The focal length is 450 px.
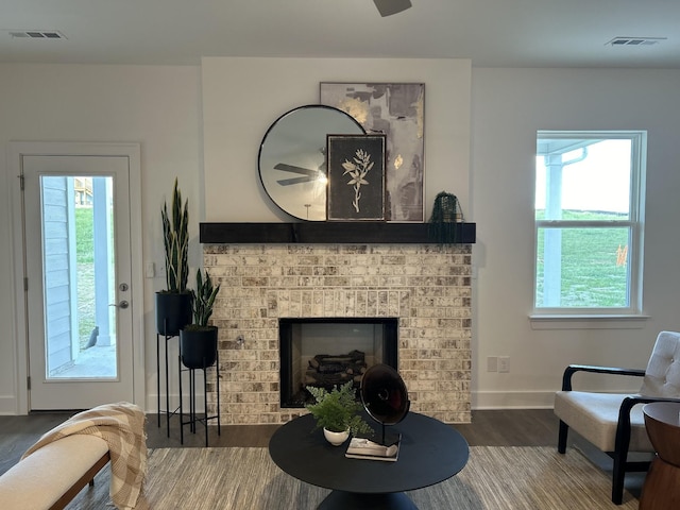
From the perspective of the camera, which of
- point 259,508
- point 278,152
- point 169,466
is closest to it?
point 259,508

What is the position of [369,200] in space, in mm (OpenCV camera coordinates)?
(213, -398, 3271)

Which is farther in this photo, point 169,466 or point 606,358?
point 606,358

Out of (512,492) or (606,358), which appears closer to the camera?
(512,492)

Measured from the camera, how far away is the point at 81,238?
11.5 ft

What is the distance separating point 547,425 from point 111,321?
3.42 metres

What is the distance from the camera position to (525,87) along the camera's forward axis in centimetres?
355

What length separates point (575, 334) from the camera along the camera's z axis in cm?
365

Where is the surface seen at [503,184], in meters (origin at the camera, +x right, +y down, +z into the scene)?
(1.29, -0.56, 3.57)

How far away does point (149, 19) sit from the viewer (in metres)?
2.70

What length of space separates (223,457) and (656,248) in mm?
3641

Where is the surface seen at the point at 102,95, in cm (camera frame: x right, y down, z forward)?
(-183, -123, 346)

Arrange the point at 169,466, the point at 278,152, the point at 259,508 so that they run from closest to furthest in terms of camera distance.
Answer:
the point at 259,508, the point at 169,466, the point at 278,152

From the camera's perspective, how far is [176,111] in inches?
137

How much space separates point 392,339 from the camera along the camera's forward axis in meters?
3.46

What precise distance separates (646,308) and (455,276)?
1.69 m

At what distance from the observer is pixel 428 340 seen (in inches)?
133

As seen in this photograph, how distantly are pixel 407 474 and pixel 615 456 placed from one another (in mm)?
1292

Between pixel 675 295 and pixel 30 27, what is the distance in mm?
5040

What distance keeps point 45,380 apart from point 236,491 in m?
2.08

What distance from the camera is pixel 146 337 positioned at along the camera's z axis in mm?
3564

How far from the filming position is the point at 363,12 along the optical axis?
103 inches
